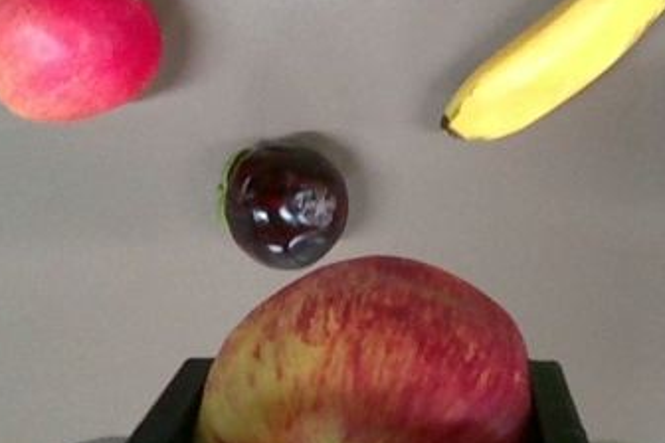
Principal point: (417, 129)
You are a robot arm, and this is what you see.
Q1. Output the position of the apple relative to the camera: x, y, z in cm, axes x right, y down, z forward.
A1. (-0.9, 4.5, 12.2)

